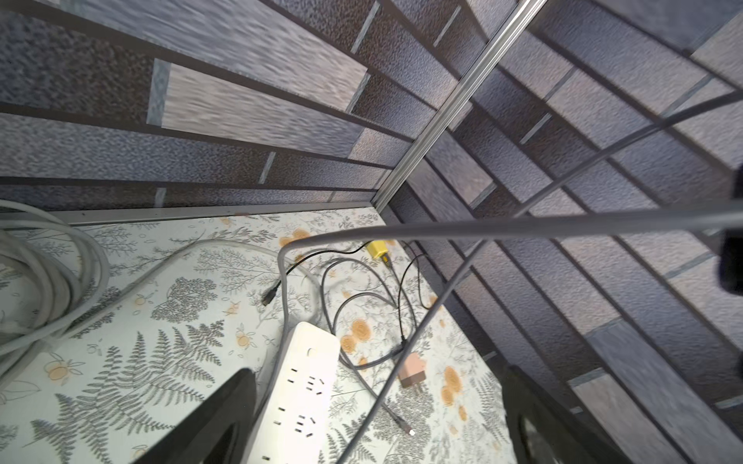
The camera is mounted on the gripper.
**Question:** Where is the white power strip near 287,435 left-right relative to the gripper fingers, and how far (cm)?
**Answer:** It's 9.4 cm to the left.

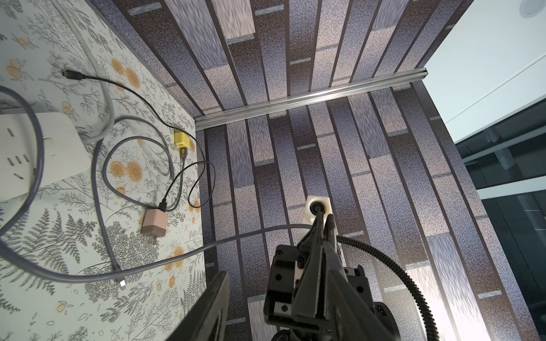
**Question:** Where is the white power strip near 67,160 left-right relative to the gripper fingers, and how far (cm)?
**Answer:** It's 25.4 cm to the left.

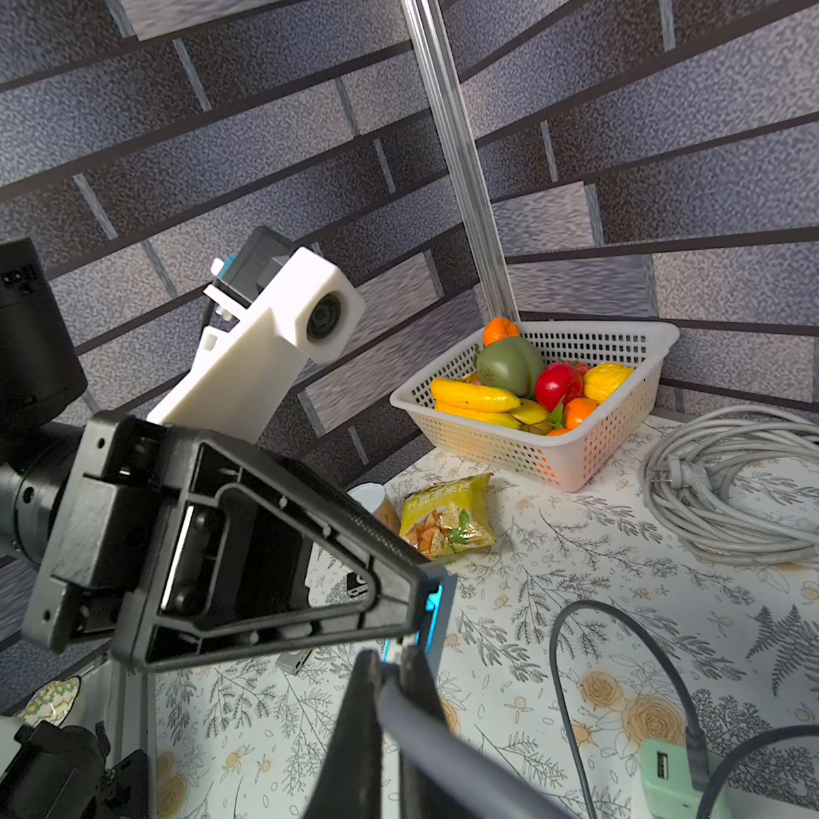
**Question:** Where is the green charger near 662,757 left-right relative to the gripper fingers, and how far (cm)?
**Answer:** It's 15.8 cm to the right.

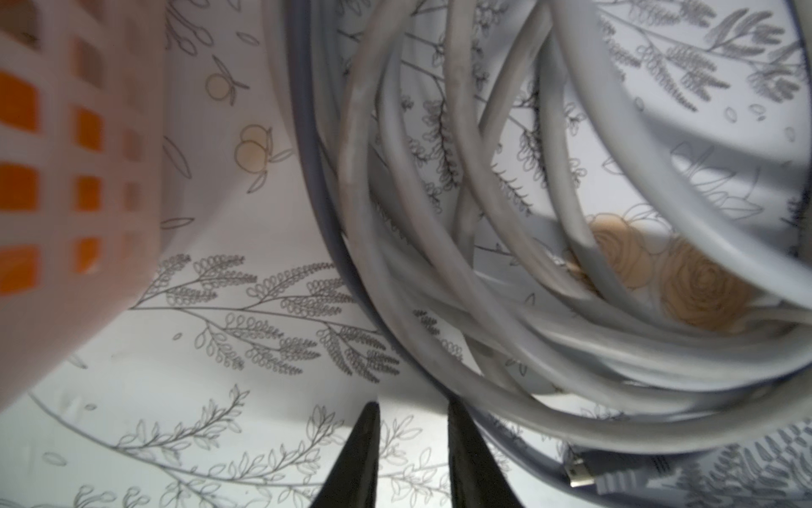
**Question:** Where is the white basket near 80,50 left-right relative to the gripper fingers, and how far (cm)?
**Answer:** It's 6.6 cm to the left.

